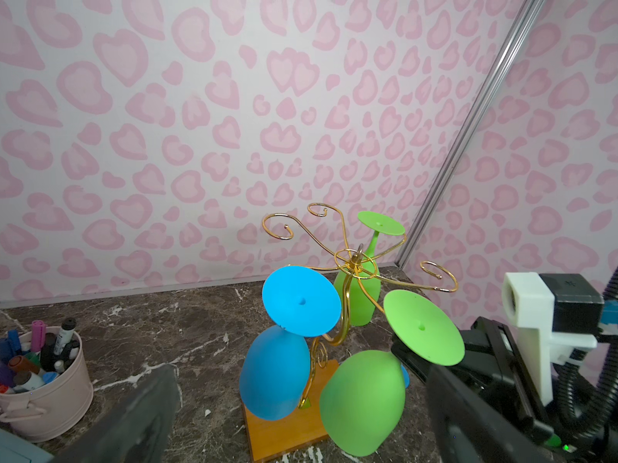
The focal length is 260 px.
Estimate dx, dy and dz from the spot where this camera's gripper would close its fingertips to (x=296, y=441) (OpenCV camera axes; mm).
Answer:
(-17, 273, 332)

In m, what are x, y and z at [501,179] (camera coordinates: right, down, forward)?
(0.560, -0.142, 0.780)

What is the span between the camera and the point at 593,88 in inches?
24.57

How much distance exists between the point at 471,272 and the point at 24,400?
103.2 centimetres

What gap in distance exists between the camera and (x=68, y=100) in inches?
15.89

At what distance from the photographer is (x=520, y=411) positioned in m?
0.201

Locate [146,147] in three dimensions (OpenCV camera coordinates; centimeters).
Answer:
(-31.4, -15.1, 48.7)

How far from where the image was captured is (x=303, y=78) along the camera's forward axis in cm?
56.0

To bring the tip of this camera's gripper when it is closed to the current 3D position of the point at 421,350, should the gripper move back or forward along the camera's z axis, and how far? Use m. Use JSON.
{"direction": "forward", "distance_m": 0.117}

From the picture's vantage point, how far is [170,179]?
1.753 feet

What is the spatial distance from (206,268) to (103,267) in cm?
22.1

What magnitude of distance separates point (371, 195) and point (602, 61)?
56.9cm

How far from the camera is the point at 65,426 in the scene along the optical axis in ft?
1.186

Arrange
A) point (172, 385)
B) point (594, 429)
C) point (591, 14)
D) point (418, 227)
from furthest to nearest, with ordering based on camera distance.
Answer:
point (418, 227) → point (591, 14) → point (594, 429) → point (172, 385)

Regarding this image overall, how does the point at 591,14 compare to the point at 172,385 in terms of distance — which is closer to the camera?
the point at 172,385

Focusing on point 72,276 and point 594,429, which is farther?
point 72,276

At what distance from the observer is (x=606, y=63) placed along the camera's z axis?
606mm

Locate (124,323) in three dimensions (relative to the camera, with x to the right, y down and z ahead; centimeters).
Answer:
(-38.4, 17.9, 52.2)

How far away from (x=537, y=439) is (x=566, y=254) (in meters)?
0.676

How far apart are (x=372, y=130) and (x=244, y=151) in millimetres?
352

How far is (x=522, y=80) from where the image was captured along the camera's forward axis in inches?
28.78

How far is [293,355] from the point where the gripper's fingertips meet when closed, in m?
0.195

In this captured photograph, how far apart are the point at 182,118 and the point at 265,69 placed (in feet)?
0.620

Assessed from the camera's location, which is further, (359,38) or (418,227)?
(418,227)

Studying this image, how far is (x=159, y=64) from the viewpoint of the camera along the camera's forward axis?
17.20 inches

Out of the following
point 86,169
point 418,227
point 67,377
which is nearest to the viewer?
point 67,377

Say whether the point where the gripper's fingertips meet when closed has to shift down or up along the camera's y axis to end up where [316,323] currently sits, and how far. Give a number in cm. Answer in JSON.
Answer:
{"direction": "down", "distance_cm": 2.4}
